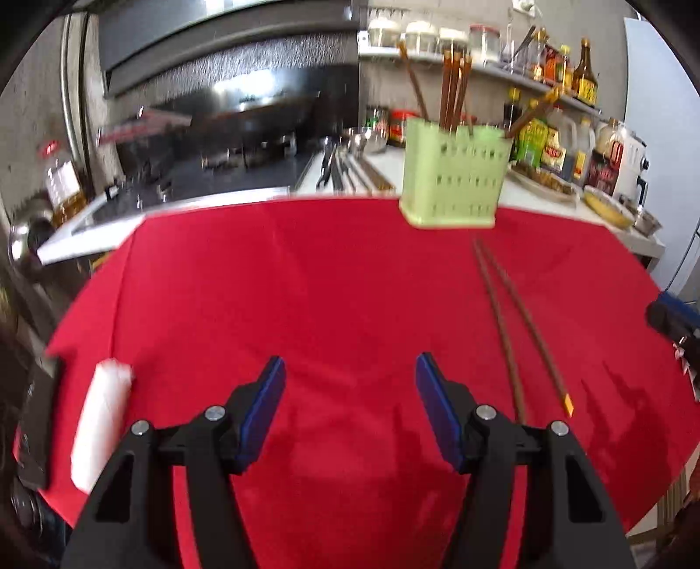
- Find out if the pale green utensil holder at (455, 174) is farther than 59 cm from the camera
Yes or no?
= No.
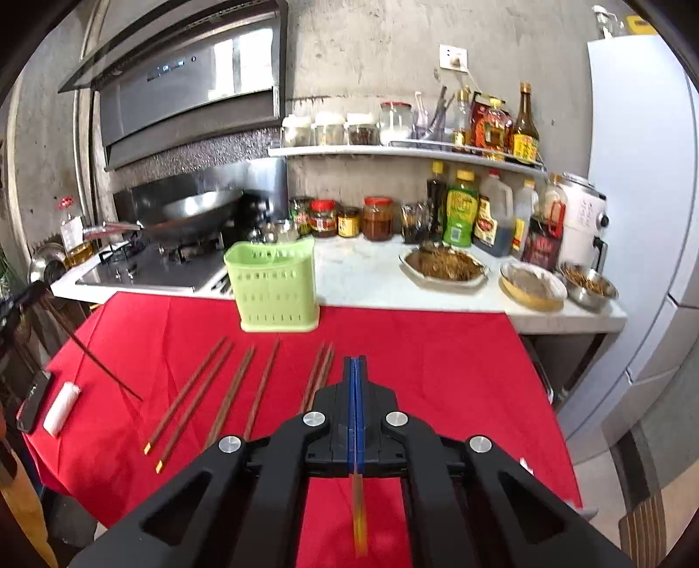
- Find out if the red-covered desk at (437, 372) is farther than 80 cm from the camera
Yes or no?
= No.
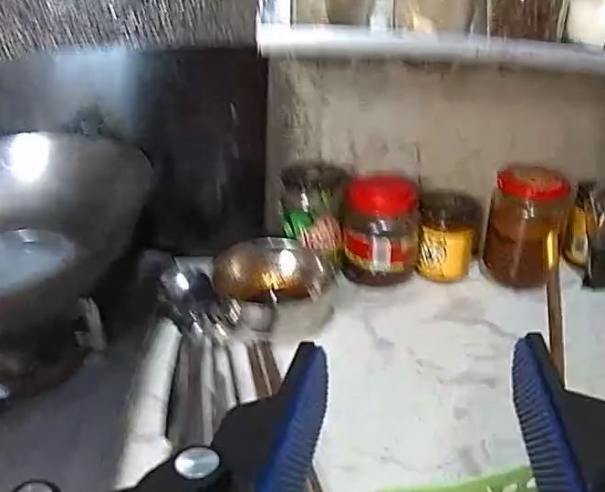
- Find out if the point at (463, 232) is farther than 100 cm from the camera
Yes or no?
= No.
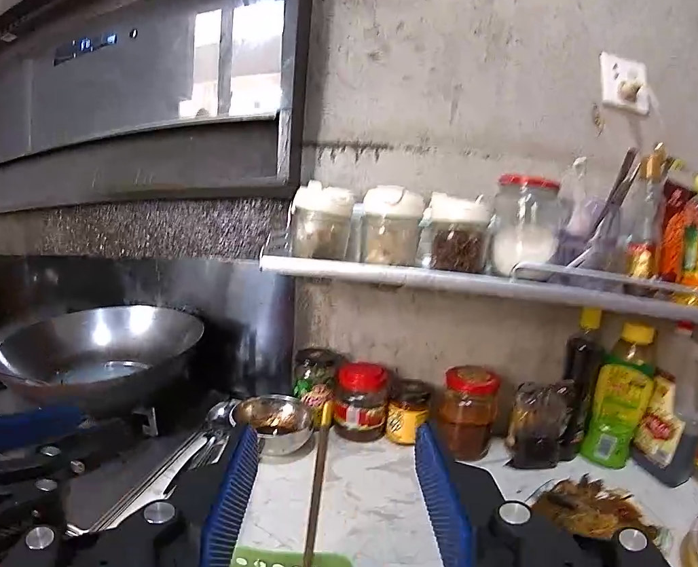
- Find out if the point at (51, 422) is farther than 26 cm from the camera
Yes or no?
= No.
